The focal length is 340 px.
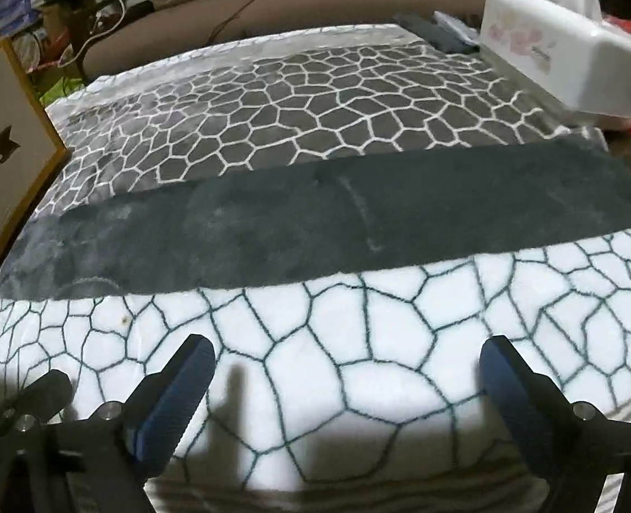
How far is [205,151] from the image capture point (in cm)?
24.6

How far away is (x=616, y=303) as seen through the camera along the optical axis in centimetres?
12.1

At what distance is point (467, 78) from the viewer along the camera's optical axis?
278mm

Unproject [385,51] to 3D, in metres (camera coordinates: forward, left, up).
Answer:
(0.336, -0.076, 0.234)

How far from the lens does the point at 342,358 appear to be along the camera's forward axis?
134 mm

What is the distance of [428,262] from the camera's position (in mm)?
156

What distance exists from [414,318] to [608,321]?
99 millimetres

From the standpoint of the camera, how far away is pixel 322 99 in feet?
0.90

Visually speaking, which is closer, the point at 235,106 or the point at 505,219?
the point at 505,219

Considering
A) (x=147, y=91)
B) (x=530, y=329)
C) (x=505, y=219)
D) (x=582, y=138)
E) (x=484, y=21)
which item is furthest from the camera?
(x=147, y=91)

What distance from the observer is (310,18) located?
0.74 m

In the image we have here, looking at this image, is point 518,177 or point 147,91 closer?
point 518,177

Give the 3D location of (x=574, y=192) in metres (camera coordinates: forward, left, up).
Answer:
(0.170, -0.164, 0.040)

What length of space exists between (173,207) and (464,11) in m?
0.94

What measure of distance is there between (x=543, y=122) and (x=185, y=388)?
0.29 meters

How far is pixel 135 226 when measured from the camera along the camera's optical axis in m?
0.20

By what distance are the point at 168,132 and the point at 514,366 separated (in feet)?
1.02

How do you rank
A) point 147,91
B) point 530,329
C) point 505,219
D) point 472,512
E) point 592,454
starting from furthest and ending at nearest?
point 147,91, point 505,219, point 530,329, point 472,512, point 592,454

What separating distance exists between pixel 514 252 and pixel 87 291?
24.1cm

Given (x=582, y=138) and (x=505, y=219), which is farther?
(x=582, y=138)

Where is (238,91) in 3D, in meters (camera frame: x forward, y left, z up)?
(0.310, 0.080, 0.163)

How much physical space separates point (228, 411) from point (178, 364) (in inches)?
1.77

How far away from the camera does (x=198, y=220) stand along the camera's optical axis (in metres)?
0.20
